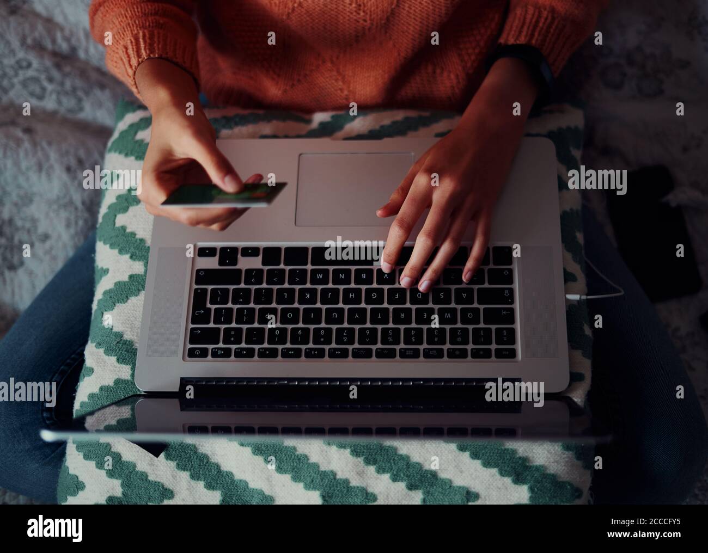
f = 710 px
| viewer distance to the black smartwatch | 0.652 m |
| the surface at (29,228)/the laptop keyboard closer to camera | the laptop keyboard |
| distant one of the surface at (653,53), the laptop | the surface at (653,53) |
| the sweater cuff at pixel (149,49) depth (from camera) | 0.637 m |
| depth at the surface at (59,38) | 0.820 m |
